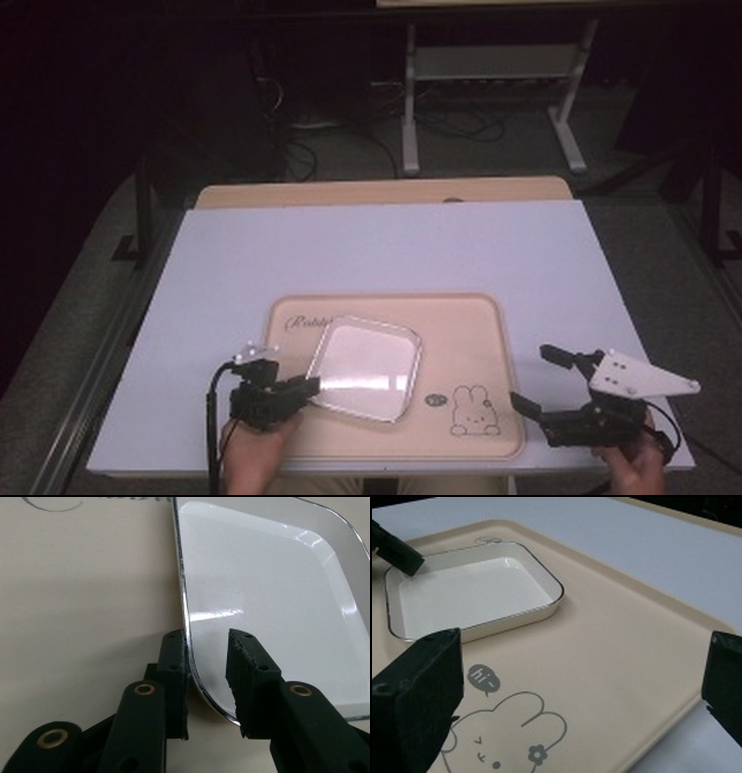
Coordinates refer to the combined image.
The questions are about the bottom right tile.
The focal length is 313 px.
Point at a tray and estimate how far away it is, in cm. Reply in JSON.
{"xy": [622, 649], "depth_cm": 24.8}
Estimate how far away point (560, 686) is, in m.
0.219
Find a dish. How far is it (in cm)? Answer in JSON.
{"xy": [470, 590], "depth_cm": 32.1}
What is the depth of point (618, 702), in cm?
20.8
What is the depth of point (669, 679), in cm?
22.2
